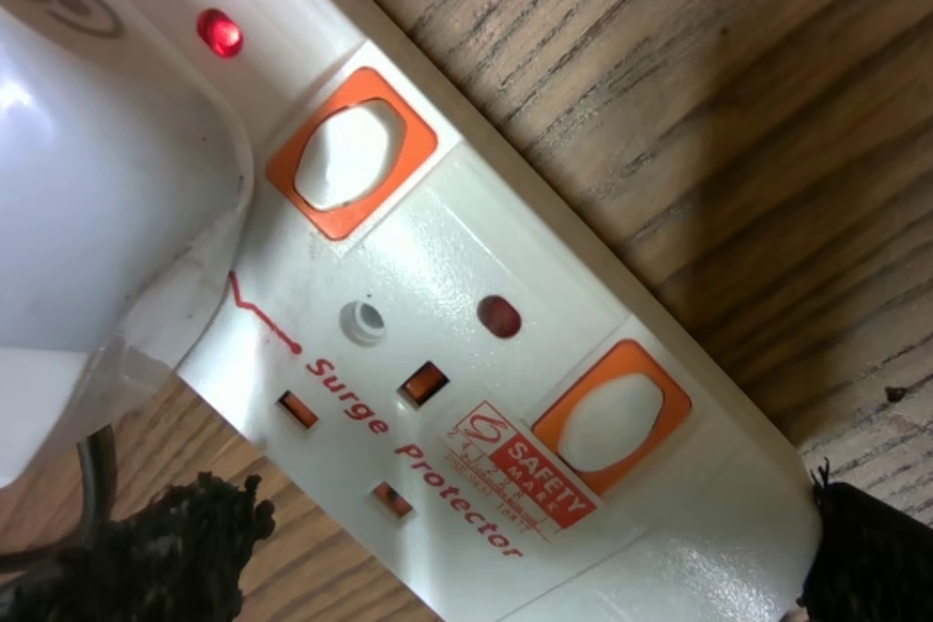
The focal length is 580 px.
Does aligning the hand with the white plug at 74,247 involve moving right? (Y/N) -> N.
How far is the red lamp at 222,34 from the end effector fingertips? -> 85 mm.
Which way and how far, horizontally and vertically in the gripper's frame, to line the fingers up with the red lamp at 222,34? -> Left by 43 mm, up by 71 mm.
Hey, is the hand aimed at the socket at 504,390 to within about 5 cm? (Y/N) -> Y.
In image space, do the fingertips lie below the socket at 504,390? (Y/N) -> Y.
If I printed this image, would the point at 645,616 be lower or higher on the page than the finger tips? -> Lower.
